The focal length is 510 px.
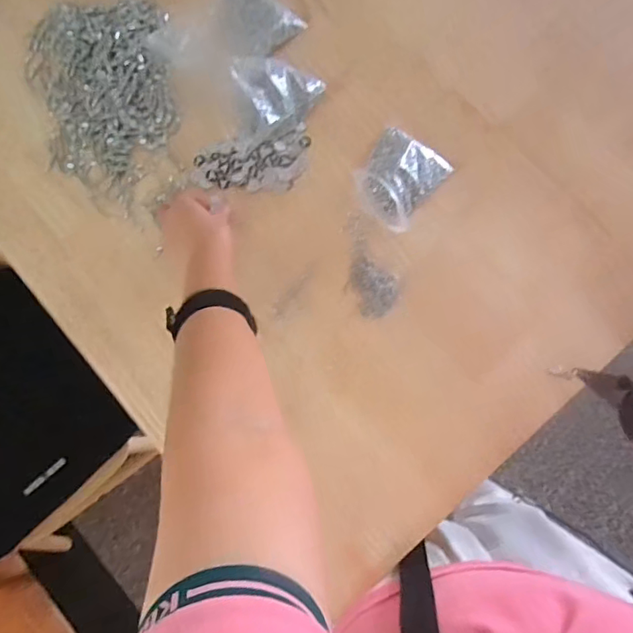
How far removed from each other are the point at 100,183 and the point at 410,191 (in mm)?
358

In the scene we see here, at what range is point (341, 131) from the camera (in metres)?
0.60

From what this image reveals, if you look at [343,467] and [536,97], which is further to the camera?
[536,97]

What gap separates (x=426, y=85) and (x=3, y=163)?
20.18 inches

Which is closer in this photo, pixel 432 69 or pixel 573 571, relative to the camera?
pixel 573 571

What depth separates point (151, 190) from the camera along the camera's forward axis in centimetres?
59.4

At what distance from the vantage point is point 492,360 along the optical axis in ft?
1.83

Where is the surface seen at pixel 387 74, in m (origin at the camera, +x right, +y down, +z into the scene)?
(0.087, -0.299, 0.628)

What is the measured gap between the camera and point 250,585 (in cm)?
21.7

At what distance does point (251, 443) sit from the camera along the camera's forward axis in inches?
12.33

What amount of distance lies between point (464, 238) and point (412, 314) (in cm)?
10.9

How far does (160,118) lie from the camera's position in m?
0.61

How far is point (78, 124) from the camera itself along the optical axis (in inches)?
23.77

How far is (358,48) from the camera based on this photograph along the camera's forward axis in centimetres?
63.7

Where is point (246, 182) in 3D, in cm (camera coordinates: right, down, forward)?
(-8.2, -15.7, 59.5)

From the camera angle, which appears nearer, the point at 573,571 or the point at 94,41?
the point at 573,571

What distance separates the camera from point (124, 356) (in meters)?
0.56

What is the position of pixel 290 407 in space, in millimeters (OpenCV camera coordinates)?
(-28, 98, 548)

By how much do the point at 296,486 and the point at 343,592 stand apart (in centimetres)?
27.3

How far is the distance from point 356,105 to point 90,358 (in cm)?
42.7

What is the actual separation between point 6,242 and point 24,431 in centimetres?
52.4
